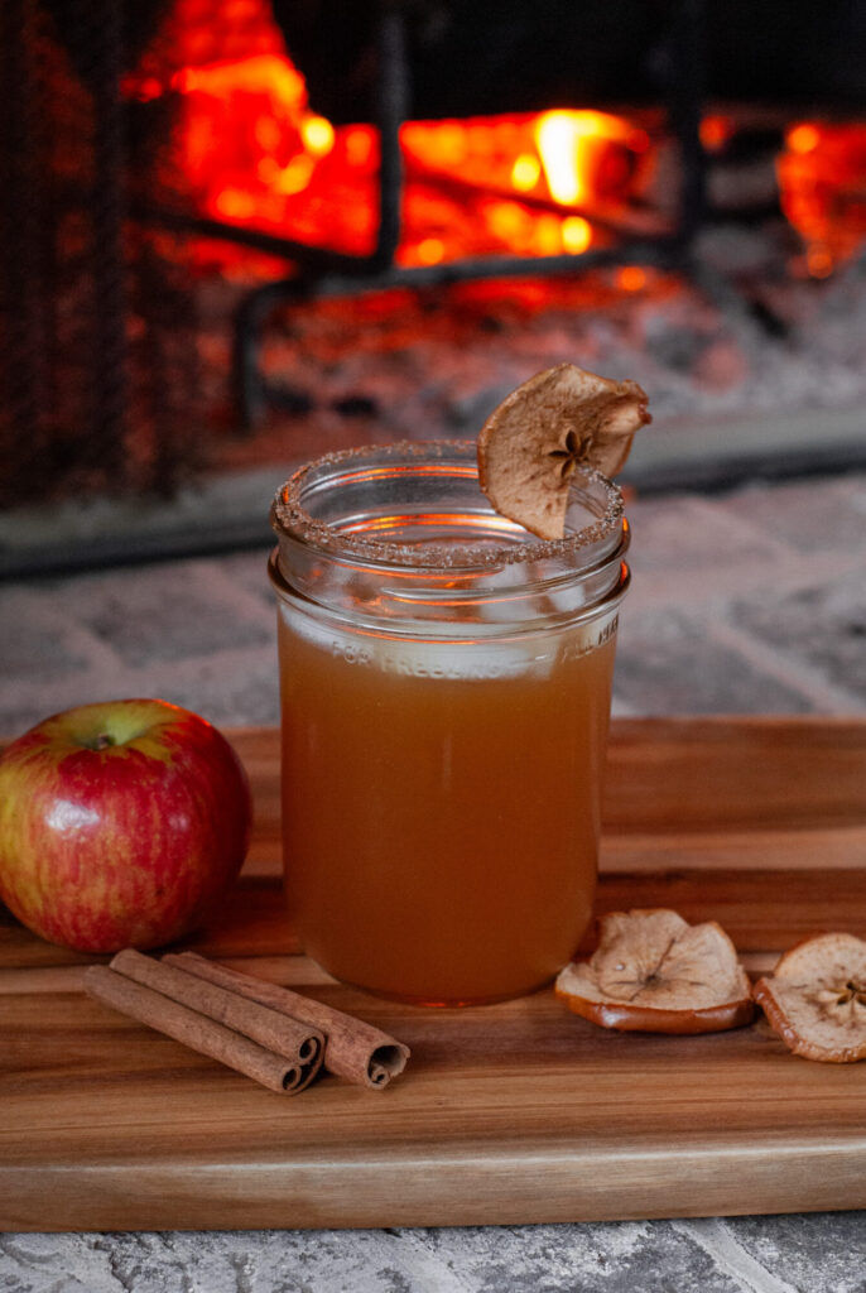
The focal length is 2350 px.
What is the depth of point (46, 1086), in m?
0.52
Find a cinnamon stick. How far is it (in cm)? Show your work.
Position in the image: (336, 1027)
Endpoints: (168, 955), (400, 1071)
Apparent span = sqrt((400 - 168)^2 + (1071 - 955)^2) = 259 px
True span ≈ 5.8 cm
Distance = focal length * true span / apparent span = 2350 * 5.8 / 259 = 52.6 cm
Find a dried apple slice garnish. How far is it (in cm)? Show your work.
Position in the image: (659, 977)
Endpoints: (561, 972), (747, 983)
Apparent span = sqrt((747 - 561)^2 + (983 - 972)^2) = 186 px
True span ≈ 4.4 cm
Distance = focal length * true span / apparent span = 2350 * 4.4 / 186 = 55.6 cm
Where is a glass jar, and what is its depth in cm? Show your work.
Position in the image: (439, 721)
Endpoints: (436, 442), (447, 1001)
Apparent span = sqrt((447 - 436)^2 + (1001 - 442)^2) = 559 px
True span ≈ 12.8 cm
Distance = focal length * true span / apparent span = 2350 * 12.8 / 559 = 53.8 cm
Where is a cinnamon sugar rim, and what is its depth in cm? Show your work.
Position in the image: (433, 553)
Endpoints: (273, 501), (621, 525)
Apparent span = sqrt((621 - 273)^2 + (525 - 501)^2) = 349 px
True span ≈ 7.8 cm
Distance = focal length * true span / apparent span = 2350 * 7.8 / 349 = 52.5 cm
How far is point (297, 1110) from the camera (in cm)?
51.3
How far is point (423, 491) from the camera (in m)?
0.57
